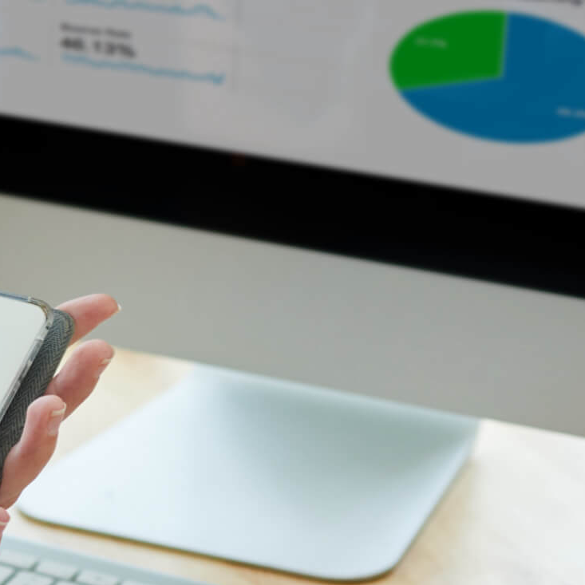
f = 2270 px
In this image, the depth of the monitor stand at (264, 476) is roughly one hundred twenty-five centimetres.
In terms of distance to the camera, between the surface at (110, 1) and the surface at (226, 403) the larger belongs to the surface at (226, 403).
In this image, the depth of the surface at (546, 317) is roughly one hundred nine centimetres.
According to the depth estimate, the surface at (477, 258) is one hundred ten centimetres from the camera.
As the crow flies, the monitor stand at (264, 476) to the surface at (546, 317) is twenty-two centimetres.
